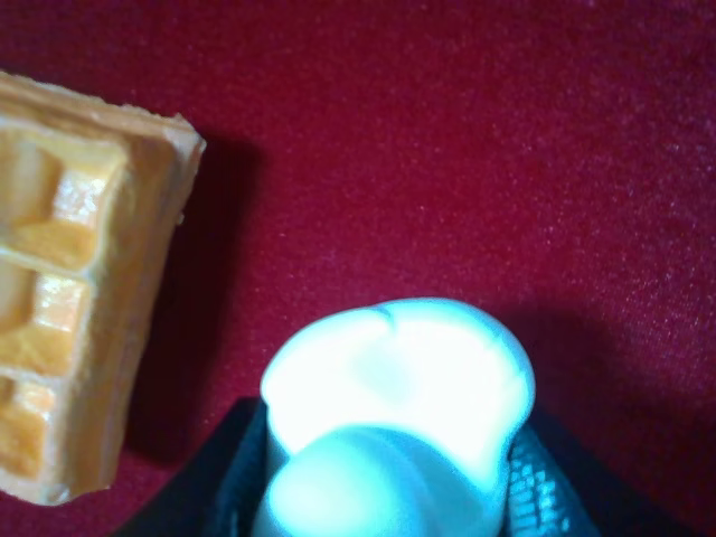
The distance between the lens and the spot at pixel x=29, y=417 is 5.4 inches.
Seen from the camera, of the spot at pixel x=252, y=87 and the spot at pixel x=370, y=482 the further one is the spot at pixel x=252, y=87.
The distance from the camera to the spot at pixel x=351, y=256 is 6.3 inches.
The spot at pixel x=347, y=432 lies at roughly 3.6 inches from the camera.
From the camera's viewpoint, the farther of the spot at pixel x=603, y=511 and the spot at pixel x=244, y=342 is the spot at pixel x=244, y=342.
